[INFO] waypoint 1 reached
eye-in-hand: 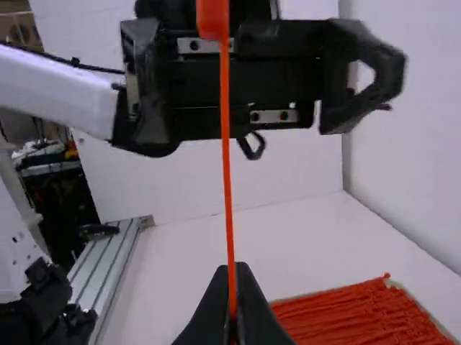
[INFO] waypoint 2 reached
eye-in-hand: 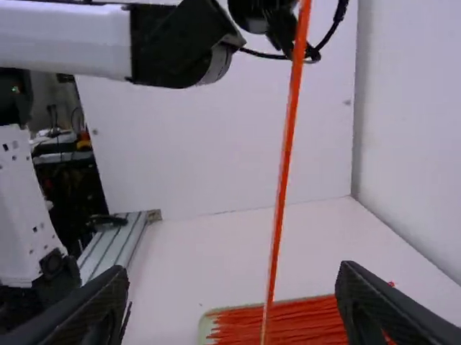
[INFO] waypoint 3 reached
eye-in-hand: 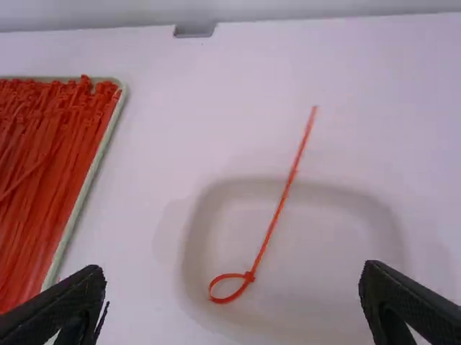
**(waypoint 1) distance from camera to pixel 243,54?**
16.6 cm

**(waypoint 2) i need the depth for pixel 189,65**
20.8 cm

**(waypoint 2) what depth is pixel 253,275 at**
60.4 cm

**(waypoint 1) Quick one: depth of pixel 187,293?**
57.4 cm

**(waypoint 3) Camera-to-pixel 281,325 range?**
23.8 cm

